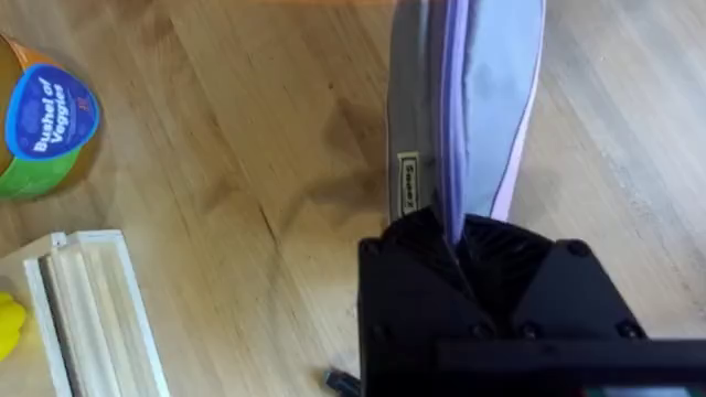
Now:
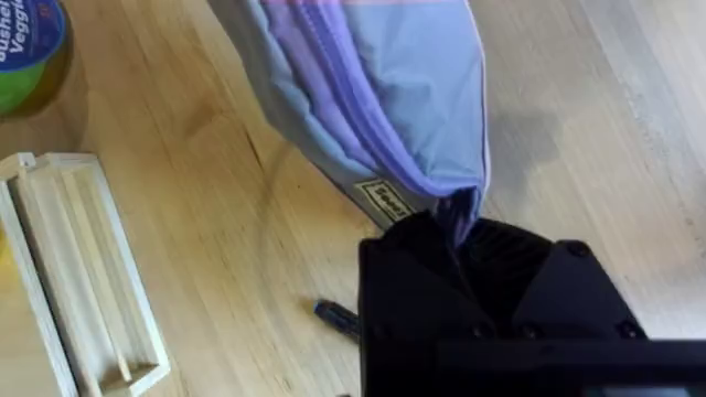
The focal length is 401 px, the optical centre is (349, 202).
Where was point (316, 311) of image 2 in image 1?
[327, 382]
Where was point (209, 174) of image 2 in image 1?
[224, 247]
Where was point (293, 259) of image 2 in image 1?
[305, 328]
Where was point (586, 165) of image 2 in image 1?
[580, 233]
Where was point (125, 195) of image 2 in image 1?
[145, 268]
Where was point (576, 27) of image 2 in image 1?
[558, 108]
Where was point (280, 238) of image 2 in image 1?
[292, 308]
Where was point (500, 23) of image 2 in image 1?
hidden
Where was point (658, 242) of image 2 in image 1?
[658, 306]
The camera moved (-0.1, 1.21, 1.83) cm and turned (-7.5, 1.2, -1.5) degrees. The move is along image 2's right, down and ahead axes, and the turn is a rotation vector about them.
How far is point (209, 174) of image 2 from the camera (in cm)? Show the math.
In image 1: (224, 247)
Lens distortion: small
With the camera's turn undone = (224, 247) rotated by (7.5, -1.2, 1.5) degrees = (215, 191)
Disparity in y = 191 - 174 = 17 px
Pixels from centre = 191 - 202 = -11 px
Depth = (focal length * move down - pixels from centre * move ahead) / disparity = (401 * 1.21 - (-11) * 1.83) / 17 = (485.21 - (-20.13)) / 17 = 505.34 / 17 = 29.7 cm
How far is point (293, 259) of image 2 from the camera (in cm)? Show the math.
In image 1: (305, 328)
Lens distortion: small
With the camera's turn undone = (305, 328) rotated by (7.5, -1.2, 1.5) degrees = (295, 271)
Disparity in y = 271 - 259 = 12 px
Pixels from centre = 271 - 202 = 69 px
Depth = (focal length * move down - pixels from centre * move ahead) / disparity = (401 * 1.21 - 69 * 1.83) / 12 = (485.21 - 126.27) / 12 = 358.94 / 12 = 29.9 cm
